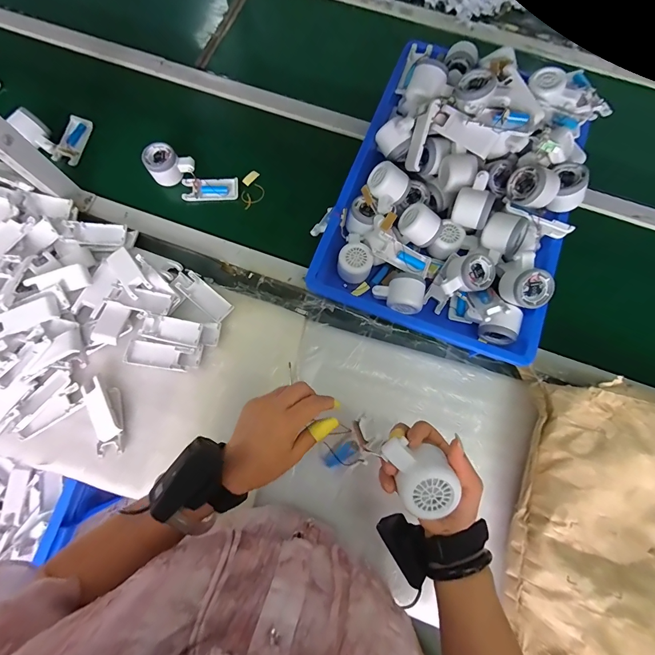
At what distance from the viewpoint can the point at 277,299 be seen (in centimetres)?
60.0

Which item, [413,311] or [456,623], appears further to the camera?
[413,311]

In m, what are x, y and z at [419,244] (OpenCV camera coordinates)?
(0.156, -0.141, 0.577)

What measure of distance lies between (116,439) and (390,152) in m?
0.65

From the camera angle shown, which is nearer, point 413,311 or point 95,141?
point 413,311

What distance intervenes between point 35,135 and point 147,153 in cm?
24.0

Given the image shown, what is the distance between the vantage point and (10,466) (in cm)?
63.3

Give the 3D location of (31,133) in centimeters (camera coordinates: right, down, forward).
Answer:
(-56.0, -36.7, 64.5)

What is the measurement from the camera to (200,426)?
0.53 metres

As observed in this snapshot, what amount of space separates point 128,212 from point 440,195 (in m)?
0.57

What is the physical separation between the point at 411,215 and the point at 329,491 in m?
0.46

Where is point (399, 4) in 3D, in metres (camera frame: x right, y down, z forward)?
(0.164, -0.735, 0.774)

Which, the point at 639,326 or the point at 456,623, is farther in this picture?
the point at 639,326

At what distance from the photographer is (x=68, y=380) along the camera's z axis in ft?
1.76

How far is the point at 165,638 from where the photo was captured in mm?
207

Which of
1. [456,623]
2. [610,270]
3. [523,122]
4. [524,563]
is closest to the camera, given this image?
[456,623]

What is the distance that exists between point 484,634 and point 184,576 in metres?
0.28

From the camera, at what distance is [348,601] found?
262 millimetres

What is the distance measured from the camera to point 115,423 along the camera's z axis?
519mm

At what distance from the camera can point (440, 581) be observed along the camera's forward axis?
349 millimetres

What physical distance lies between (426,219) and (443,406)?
30.2cm

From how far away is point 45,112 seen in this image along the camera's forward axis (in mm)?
668

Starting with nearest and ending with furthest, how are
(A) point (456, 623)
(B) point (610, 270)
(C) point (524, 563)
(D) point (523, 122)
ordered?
(A) point (456, 623), (C) point (524, 563), (D) point (523, 122), (B) point (610, 270)
